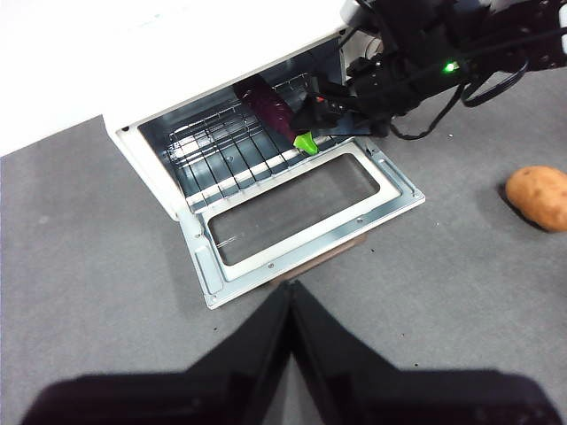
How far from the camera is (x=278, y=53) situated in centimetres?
43.6

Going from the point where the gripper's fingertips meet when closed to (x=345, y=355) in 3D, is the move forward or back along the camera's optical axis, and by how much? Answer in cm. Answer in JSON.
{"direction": "back", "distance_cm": 4.0}

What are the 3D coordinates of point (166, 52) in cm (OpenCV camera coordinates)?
(-14.8, -19.3, 48.5)

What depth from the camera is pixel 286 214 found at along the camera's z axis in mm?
572

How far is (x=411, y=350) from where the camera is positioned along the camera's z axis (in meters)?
0.44

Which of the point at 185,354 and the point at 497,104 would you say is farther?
the point at 497,104

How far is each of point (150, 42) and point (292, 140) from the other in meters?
0.21

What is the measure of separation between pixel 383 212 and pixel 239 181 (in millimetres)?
205

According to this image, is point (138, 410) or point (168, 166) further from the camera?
point (168, 166)

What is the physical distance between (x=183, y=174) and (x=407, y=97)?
329 millimetres

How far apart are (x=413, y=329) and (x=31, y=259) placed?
1.828ft

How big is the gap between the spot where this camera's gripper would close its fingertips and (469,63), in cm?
32.4

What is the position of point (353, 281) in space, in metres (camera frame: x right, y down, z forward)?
(0.077, 0.084, 0.495)

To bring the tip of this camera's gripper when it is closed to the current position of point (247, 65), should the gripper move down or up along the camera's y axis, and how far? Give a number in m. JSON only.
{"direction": "up", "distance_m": 0.190}

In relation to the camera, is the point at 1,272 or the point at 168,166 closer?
the point at 168,166

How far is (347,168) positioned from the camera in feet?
1.96

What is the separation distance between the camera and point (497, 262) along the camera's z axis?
0.47 m

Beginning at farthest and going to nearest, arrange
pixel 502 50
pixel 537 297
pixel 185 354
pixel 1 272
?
pixel 1 272, pixel 185 354, pixel 537 297, pixel 502 50

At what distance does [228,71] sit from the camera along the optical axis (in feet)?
1.43

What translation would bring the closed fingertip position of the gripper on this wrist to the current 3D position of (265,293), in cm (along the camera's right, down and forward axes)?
(-3.3, 7.3, 38.6)

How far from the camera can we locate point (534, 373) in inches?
15.81

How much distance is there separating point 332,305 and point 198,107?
369 millimetres

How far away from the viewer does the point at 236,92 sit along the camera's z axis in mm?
573

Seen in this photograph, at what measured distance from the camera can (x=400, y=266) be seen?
495 millimetres

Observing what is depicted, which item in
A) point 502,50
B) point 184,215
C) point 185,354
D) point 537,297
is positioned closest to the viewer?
point 502,50

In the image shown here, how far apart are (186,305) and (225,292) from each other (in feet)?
0.28

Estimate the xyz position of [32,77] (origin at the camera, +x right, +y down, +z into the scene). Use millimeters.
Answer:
(-450, -236, 702)
